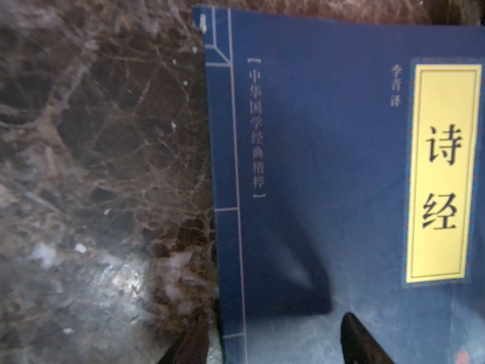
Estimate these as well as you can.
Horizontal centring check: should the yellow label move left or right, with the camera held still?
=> Left.
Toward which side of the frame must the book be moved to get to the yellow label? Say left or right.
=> Right.
